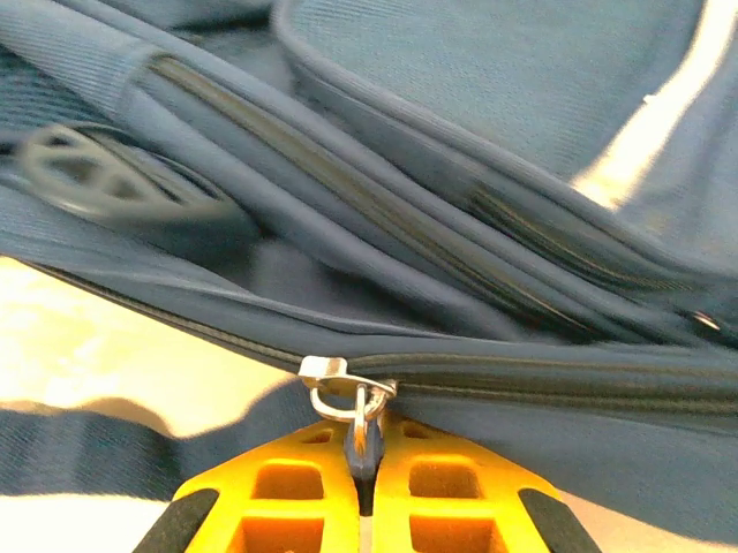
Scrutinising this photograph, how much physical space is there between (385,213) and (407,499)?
55 mm

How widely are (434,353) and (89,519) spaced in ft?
0.40

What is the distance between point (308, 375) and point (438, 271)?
3.7 cm

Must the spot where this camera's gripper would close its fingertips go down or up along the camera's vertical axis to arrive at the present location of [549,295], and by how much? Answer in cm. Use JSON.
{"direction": "up", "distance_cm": 2.9}

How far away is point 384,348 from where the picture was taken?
0.264ft

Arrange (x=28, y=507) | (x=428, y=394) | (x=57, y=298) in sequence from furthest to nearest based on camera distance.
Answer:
1. (x=57, y=298)
2. (x=28, y=507)
3. (x=428, y=394)

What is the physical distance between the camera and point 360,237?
0.10 m

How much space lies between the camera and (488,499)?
0.203ft

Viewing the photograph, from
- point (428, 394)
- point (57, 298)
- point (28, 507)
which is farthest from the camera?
point (57, 298)

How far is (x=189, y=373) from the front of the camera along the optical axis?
159 mm

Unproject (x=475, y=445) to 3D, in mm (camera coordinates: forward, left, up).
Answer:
(78, -19, -29)

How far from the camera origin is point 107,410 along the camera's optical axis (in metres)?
0.15

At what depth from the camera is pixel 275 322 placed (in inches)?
3.38

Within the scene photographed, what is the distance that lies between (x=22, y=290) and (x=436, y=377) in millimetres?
176

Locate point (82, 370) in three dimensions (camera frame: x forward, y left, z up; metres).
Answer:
(0.159, 0.100, -0.034)

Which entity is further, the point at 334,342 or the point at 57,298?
the point at 57,298

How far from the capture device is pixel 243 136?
0.10 metres

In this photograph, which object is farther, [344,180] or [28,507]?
[28,507]

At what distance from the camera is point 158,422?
5.90 inches

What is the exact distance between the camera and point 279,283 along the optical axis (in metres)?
0.10

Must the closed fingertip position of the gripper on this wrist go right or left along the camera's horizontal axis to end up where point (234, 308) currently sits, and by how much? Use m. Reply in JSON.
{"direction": "left", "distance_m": 0.026}

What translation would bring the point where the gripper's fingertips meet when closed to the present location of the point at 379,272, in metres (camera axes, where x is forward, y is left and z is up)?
(0.003, -0.002, 0.034)

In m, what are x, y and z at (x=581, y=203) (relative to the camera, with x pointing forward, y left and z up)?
(0.089, -0.043, 0.014)

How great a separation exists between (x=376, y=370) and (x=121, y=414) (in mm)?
114

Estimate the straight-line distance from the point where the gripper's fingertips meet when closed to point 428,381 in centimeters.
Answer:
2.3

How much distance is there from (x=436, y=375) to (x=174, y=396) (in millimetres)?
111

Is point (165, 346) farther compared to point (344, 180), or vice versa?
point (165, 346)
